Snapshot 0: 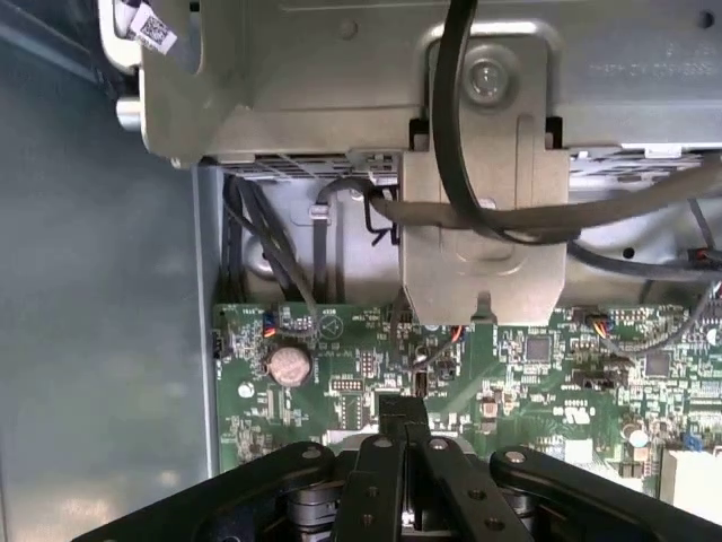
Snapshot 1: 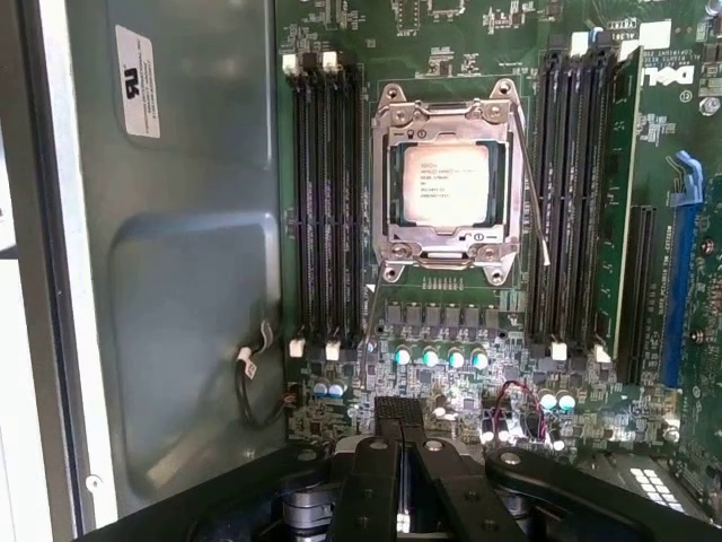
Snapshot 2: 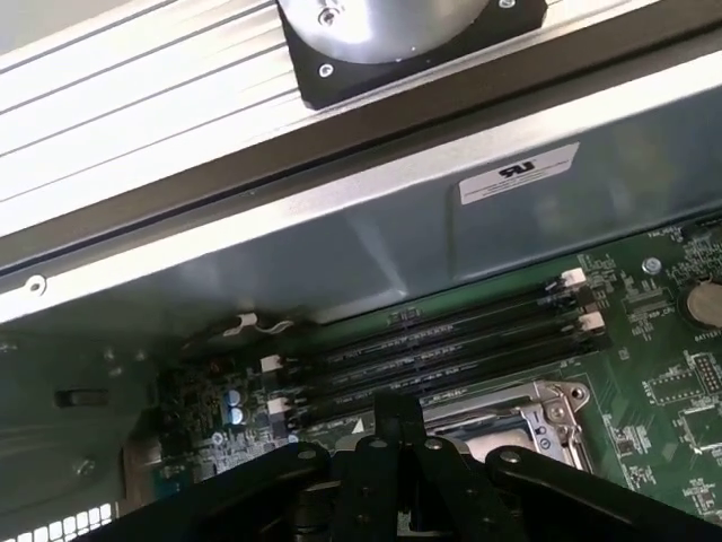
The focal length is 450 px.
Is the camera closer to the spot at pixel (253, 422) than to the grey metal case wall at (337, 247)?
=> no
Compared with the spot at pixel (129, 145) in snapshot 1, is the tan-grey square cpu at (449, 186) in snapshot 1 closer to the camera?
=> no
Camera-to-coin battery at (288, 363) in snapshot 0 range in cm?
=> roughly 21.9 centimetres
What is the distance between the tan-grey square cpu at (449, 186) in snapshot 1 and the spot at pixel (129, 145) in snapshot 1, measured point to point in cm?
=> roughly 14.6 centimetres
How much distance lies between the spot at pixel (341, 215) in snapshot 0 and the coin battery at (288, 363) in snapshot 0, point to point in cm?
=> roughly 7.9 centimetres
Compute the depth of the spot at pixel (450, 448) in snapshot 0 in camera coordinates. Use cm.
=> roughly 11.3 centimetres
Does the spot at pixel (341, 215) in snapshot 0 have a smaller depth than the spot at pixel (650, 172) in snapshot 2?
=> no
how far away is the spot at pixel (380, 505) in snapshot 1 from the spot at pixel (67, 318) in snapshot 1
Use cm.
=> roughly 8.6 centimetres
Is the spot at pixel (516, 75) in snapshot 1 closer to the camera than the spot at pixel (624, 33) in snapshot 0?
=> no
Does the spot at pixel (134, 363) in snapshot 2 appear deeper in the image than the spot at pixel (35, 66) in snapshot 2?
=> no
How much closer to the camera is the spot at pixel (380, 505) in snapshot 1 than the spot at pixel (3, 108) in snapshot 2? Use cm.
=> 26.0 centimetres
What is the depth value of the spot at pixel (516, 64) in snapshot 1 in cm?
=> roughly 21.7 centimetres
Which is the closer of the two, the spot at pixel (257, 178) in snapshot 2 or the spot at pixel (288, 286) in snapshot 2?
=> the spot at pixel (257, 178) in snapshot 2
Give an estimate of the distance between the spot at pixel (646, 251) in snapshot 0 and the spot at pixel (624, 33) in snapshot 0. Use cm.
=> roughly 13.3 centimetres
